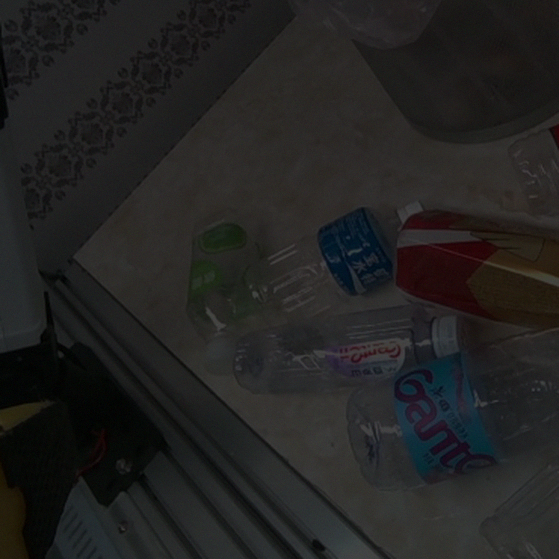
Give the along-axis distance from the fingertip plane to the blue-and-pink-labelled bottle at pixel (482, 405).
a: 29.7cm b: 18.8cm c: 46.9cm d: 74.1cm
b

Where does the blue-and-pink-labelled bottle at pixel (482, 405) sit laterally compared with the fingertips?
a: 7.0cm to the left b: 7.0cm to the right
b

